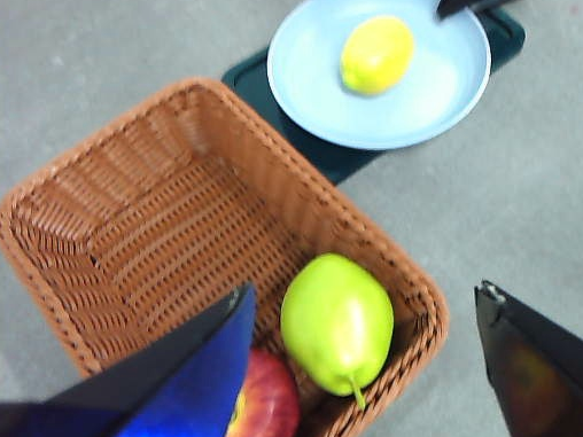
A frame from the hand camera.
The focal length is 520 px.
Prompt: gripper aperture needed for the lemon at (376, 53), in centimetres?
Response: 6.3 centimetres.

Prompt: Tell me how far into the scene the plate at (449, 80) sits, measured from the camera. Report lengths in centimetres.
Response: 48.2 centimetres.

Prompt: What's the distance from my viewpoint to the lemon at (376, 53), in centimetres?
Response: 43.8 centimetres.

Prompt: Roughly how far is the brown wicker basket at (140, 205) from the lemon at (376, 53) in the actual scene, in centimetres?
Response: 23.3 centimetres.

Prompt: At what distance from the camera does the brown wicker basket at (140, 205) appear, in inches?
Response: 16.9 inches.

